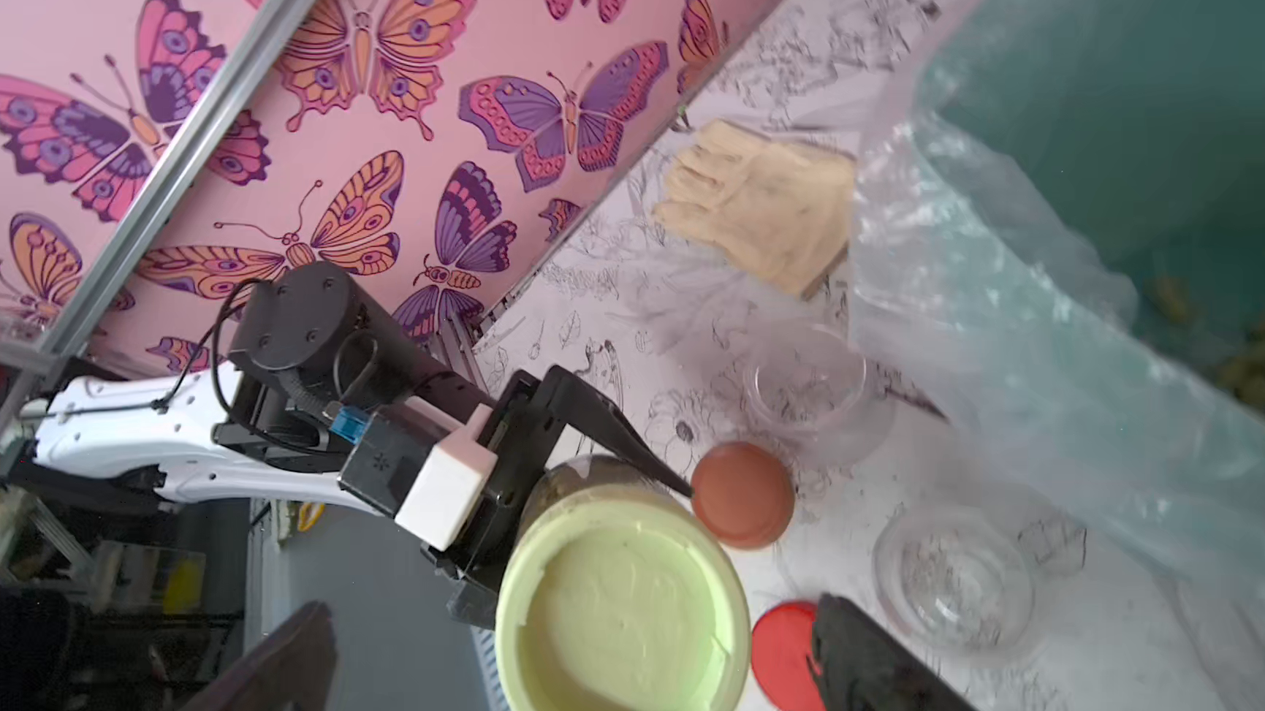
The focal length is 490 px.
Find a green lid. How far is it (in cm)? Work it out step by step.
Pixel: (620, 609)
Edge pixels: (497, 632), (748, 632)
Apparent size = 748 - 497 = 251 px
Actual size ≈ 7.6 cm
Distance = focal length · actual size / apparent size = 490 · 7.6 / 251 = 14.8 cm
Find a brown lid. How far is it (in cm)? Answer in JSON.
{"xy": [742, 503], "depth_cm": 40.9}
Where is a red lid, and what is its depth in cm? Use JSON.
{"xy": [781, 652], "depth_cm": 34.4}
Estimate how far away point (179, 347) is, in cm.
65.7
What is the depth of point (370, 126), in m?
0.588
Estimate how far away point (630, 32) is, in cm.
64.4
